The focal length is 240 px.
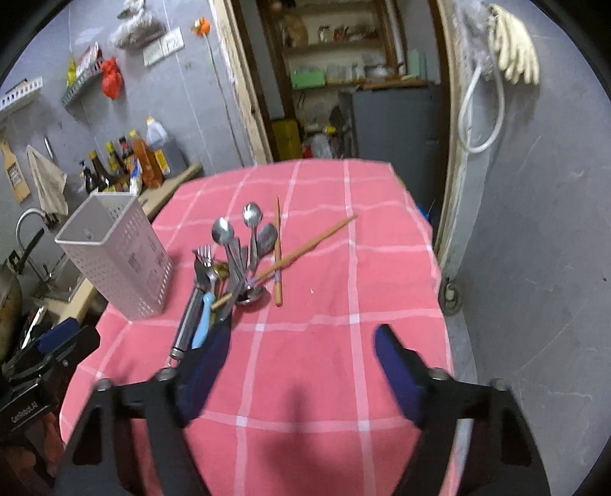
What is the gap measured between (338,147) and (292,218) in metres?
1.431

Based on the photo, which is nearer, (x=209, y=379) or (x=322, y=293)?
(x=209, y=379)

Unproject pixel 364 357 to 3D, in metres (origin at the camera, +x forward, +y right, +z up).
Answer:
(0.194, 0.056, -0.081)

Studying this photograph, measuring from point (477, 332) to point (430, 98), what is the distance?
105.8 cm

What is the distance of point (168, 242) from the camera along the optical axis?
1.234 feet

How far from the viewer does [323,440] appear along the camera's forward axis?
5.85 inches

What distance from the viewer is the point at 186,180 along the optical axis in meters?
0.678

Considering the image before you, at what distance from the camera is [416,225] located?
304 millimetres

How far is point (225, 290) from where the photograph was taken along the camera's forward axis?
0.284 metres

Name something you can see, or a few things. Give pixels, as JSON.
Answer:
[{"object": "hose", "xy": [501, 105]}]

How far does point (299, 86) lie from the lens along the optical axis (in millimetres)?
1346

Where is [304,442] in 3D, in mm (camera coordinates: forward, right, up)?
(150, 2, -140)

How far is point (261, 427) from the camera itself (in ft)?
0.535

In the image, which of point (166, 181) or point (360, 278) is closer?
point (360, 278)

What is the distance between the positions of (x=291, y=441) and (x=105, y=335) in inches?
11.37

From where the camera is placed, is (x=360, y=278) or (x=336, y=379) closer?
(x=336, y=379)

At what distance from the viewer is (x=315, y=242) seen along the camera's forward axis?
0.306 metres

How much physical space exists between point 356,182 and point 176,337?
38.4cm
